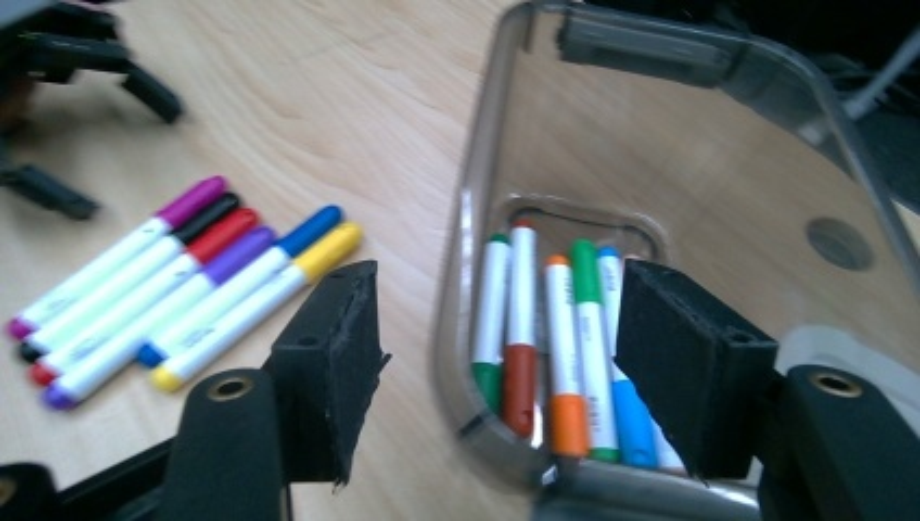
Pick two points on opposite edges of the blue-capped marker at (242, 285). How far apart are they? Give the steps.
Real span ≈ 13.2 cm
Endpoints: (142, 362), (341, 211)
Span in pixels = √((341 - 142)² + (362 - 211)²) = 250 px
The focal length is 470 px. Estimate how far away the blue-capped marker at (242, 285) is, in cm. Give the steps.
Depth = focal length · real span / span in pixels = 470 · 13.2 / 250 = 24.8 cm
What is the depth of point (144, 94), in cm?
32.5
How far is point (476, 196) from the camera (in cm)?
16.1
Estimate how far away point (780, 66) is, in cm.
24.1
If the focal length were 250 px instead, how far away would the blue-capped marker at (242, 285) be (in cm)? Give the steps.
Depth = focal length · real span / span in pixels = 250 · 13.2 / 250 = 13.2 cm
